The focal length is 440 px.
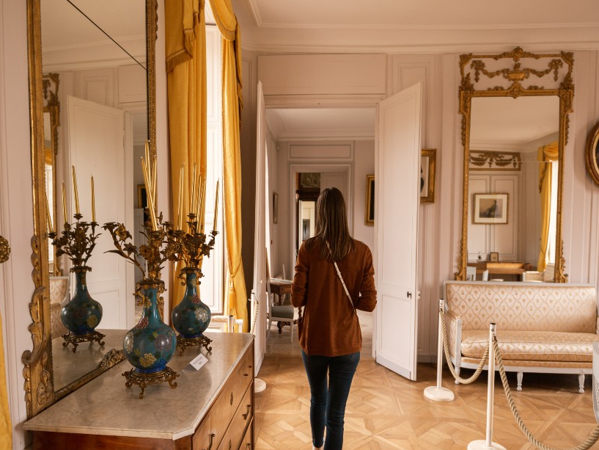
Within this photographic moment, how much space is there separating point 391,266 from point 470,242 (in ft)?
3.02

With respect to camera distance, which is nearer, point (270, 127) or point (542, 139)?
point (542, 139)

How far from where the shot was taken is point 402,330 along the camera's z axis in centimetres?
407

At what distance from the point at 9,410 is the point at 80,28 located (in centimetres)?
120

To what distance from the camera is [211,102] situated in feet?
12.3

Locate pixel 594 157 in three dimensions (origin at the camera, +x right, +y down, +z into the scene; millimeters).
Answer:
(2875, -641, 4413)

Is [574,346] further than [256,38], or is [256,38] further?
[256,38]

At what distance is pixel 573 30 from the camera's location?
14.7 feet

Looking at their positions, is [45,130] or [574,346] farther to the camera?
[574,346]

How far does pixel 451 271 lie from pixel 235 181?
7.99ft

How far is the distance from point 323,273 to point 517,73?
367 cm

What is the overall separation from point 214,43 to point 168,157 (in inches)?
70.5

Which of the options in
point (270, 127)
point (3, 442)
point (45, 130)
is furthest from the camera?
point (270, 127)

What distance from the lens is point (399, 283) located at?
4111 millimetres

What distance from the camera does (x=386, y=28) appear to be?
178 inches

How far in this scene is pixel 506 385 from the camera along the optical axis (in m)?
2.31

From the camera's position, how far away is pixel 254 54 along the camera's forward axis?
15.1ft

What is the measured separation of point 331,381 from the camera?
1.99m

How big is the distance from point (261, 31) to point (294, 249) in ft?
12.7

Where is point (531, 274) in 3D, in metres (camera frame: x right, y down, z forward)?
(2.38, 0.52, 4.51)

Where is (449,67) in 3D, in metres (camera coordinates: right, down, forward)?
(1.50, -1.55, 4.58)

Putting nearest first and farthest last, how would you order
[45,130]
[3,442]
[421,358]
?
[3,442]
[45,130]
[421,358]

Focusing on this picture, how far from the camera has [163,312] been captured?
6.84 ft
